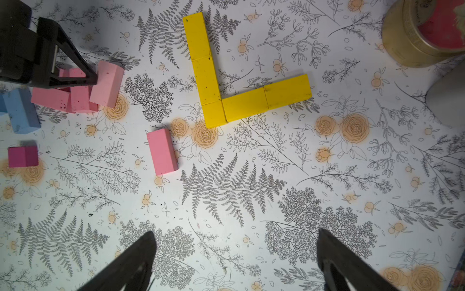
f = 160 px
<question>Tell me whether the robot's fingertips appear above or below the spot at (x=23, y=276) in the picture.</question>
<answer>The robot's fingertips appear above the spot at (x=23, y=276) in the picture.</answer>
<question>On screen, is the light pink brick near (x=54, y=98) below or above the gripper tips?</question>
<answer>The light pink brick near (x=54, y=98) appears above the gripper tips in the photo.</answer>
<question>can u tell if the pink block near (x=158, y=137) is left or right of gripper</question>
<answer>Should be left.</answer>
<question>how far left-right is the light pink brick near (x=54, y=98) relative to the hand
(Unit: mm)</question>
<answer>It's 279 mm left.</answer>
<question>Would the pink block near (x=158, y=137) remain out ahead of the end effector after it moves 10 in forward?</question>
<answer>no</answer>
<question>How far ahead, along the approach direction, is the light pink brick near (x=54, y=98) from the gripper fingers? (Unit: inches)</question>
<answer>About 7.4 in, forward only.</answer>
